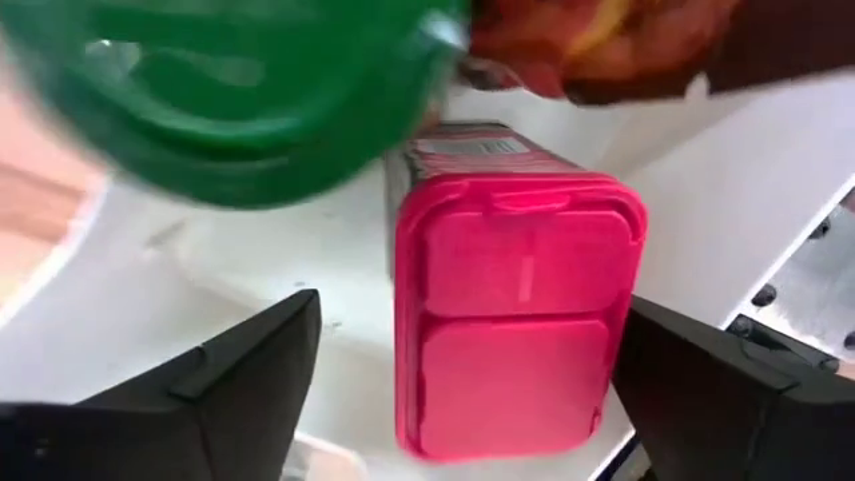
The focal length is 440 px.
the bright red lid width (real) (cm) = 4.4
